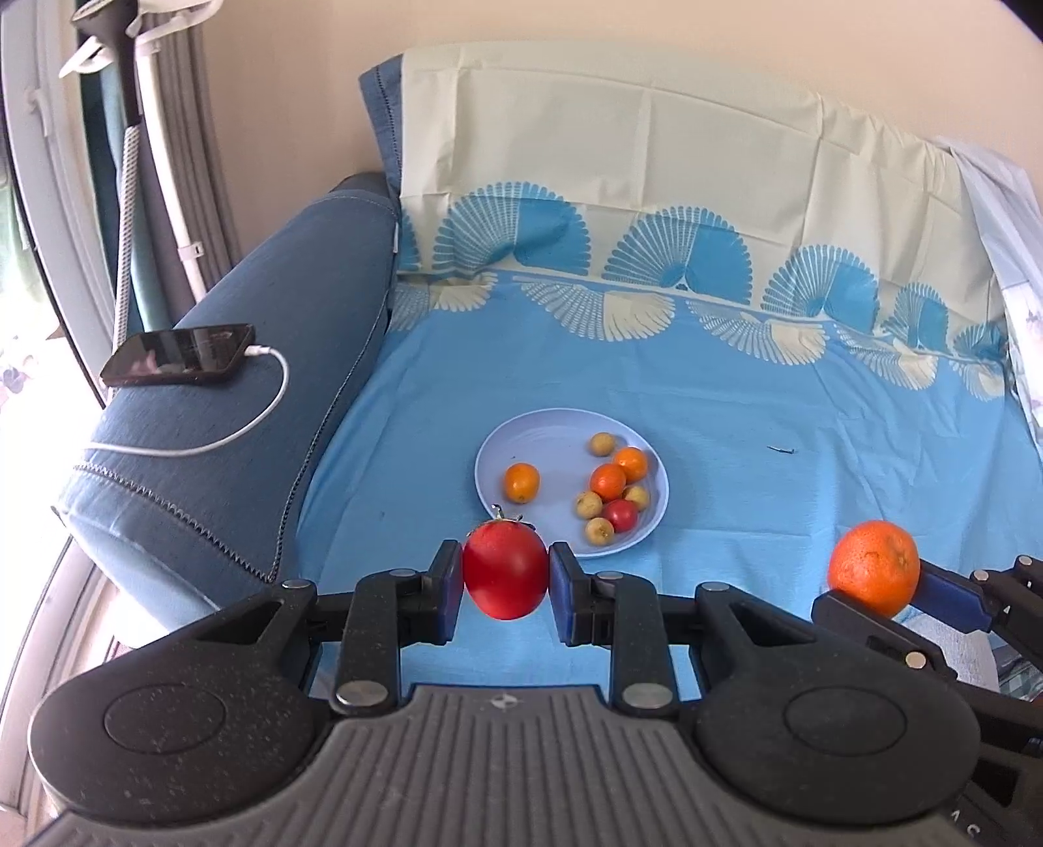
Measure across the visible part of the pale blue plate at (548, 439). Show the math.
True size ≈ 19.6 cm
Opposite edges: (490, 434), (657, 522)
Size in pixels = √((657 − 490)² + (522 − 434)²) = 189 px
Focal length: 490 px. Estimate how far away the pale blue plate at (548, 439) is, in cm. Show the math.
Depth = focal length × true size / size in pixels = 490 × 19.6 / 189 = 50.8 cm
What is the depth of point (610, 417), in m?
0.579
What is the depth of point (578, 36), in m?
0.623
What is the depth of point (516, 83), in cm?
60.6
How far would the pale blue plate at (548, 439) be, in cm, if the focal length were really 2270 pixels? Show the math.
Depth = focal length × true size / size in pixels = 2270 × 19.6 / 189 = 235.4 cm
